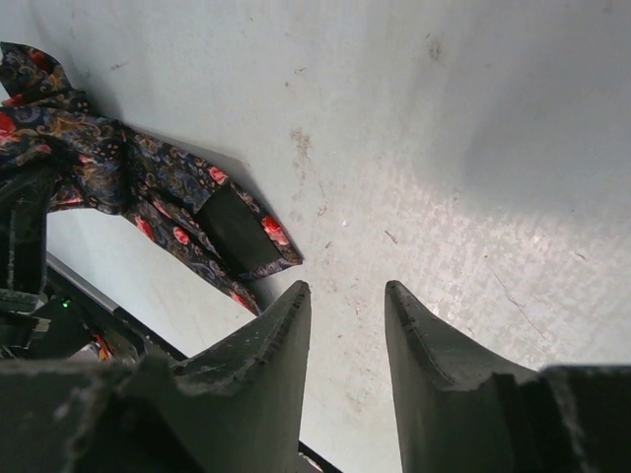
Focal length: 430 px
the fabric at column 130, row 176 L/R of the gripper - left
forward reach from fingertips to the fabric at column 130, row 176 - 11.5 centimetres
